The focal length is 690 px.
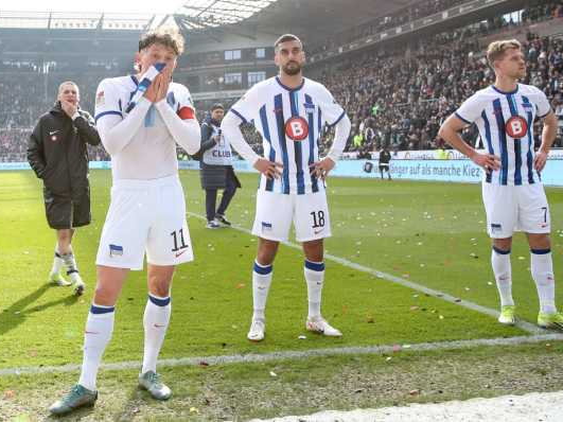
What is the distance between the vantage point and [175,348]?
15.9ft

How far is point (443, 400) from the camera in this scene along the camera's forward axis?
149 inches

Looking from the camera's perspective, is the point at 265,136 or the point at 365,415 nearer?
the point at 365,415

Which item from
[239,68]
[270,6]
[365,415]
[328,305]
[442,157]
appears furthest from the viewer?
[239,68]

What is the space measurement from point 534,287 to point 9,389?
200 inches

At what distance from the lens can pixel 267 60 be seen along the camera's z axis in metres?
70.2

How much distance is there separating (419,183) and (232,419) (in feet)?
76.4

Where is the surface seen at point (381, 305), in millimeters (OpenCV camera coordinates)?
(887, 845, 6145)

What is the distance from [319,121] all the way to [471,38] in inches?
1560

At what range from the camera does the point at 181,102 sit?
395 cm

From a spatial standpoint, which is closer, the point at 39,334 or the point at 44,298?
the point at 39,334

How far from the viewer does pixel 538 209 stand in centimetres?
543

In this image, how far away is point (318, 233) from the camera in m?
5.16

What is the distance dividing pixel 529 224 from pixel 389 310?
1.36 m

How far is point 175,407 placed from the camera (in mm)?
3718

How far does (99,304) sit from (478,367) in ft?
7.80

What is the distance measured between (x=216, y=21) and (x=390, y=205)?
5374 centimetres

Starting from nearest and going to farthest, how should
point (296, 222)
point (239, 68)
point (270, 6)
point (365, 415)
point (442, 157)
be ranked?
point (365, 415), point (296, 222), point (442, 157), point (270, 6), point (239, 68)

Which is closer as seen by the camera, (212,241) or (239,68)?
(212,241)

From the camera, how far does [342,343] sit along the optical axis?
4997 mm

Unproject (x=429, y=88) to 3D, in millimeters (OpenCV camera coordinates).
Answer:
(8538, -7051, 39791)

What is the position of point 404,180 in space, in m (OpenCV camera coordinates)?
(5.14, -1.27, 28.90)

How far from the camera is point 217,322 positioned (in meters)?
5.56
